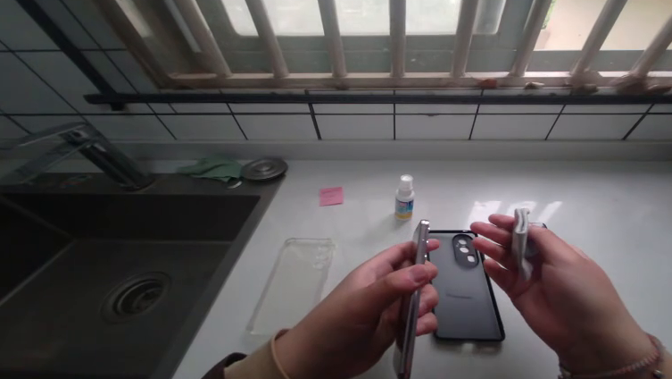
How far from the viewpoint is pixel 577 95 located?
1.273 feet

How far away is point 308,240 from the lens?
0.460 meters

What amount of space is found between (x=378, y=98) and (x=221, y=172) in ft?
1.159

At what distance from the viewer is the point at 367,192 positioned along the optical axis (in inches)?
20.55

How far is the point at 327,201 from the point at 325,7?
39.8 cm

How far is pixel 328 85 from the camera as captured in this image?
0.469 m

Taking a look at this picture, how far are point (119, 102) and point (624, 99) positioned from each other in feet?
2.913

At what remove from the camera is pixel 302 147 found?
0.638m

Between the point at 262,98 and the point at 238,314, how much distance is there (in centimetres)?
42.1

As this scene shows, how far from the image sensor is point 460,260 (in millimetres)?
394

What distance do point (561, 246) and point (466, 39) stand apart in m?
0.390

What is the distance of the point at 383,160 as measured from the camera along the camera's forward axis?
1.891 ft

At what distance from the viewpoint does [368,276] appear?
28.1cm

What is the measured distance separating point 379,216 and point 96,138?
1.560 ft

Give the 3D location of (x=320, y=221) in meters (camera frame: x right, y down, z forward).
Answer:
(-0.021, 0.066, 0.487)

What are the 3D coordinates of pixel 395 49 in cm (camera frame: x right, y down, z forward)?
(8.9, -28.9, 39.9)

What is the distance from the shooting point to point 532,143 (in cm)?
49.2

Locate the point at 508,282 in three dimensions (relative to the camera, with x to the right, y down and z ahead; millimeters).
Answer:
(167, 120, 275)
